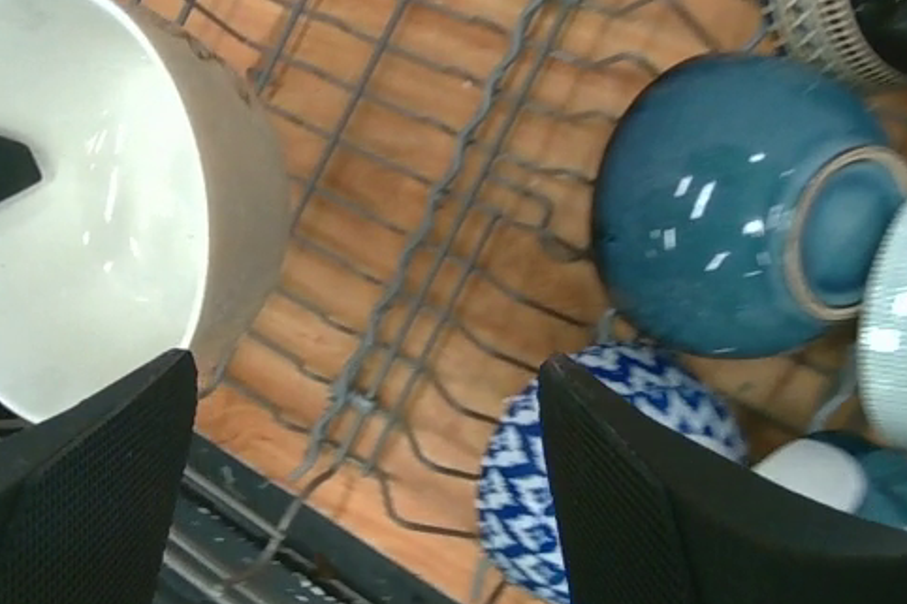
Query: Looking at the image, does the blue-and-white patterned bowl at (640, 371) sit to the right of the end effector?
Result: Yep
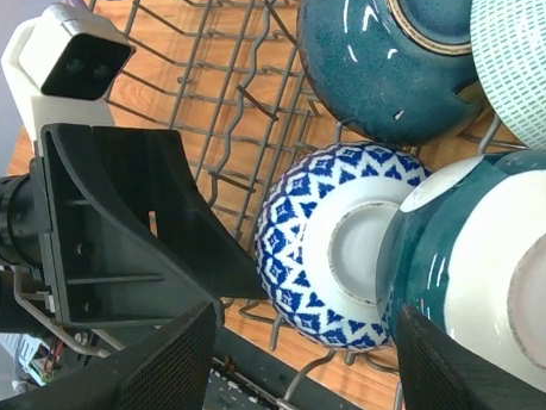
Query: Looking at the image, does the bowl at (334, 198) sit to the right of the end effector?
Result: Yep
